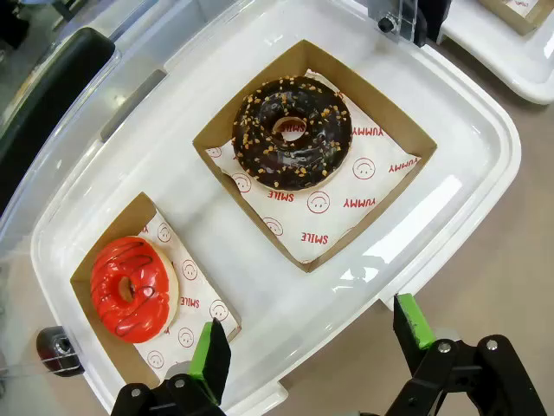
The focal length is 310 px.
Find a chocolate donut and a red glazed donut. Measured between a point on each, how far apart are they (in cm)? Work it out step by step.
Chocolate donut: at (295, 165), depth ≈ 21.5 cm
Red glazed donut: at (133, 282), depth ≈ 23.5 cm
Gap in the image plane ≈ 15.8 cm
Depth gap = 23.5 − 21.5 = 2.0 cm
Distance = √(gap in the image plane² + depth gap²) = √(15.8² + 2.0²) = 15.9 cm
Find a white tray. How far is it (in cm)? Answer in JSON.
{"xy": [293, 311], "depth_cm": 23.4}
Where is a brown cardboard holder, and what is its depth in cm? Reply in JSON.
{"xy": [305, 55], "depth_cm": 23.8}
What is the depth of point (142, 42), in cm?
25.1
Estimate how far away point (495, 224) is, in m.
0.214
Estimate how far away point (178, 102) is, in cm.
28.3
